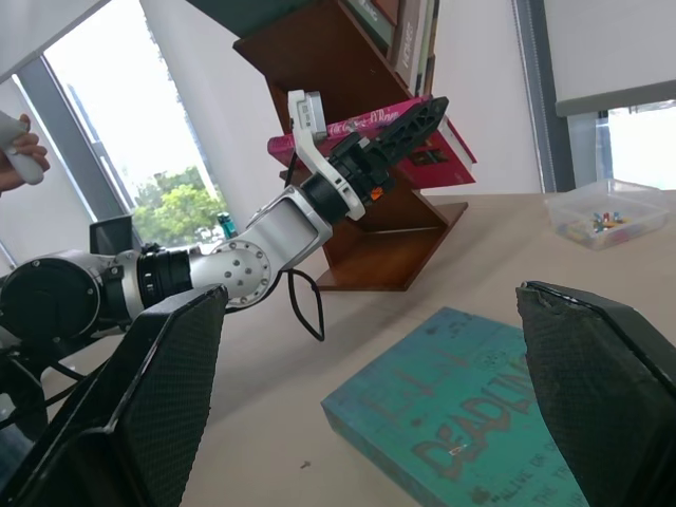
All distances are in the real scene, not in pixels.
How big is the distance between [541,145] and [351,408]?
752 millimetres

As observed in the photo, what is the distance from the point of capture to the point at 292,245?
379 millimetres

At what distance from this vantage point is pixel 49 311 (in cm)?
33.3

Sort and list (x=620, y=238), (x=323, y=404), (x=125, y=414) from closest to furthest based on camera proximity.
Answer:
1. (x=125, y=414)
2. (x=323, y=404)
3. (x=620, y=238)

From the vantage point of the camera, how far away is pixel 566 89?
0.80 meters

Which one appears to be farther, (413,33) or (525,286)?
(413,33)

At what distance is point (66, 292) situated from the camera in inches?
13.19

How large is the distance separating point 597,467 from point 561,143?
0.93 m

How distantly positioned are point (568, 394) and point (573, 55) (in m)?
0.89

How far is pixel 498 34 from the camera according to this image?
32.08 inches

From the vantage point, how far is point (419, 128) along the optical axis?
0.38 m

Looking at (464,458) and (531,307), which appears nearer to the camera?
(531,307)

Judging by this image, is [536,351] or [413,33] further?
[413,33]

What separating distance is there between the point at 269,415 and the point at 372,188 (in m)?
0.25

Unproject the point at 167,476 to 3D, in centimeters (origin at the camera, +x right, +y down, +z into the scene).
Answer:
(-2.7, 3.7, 6.8)

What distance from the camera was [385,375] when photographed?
37.1 cm

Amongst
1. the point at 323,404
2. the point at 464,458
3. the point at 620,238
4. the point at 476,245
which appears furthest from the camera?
the point at 476,245

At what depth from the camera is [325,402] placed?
363 mm

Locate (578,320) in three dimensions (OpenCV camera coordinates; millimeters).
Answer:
(45, 12, 76)

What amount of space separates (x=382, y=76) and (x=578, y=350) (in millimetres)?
535

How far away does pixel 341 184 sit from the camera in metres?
0.36

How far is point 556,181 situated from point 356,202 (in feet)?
2.23

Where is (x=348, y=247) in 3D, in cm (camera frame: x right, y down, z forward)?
(2.7, -1.1, 72.8)
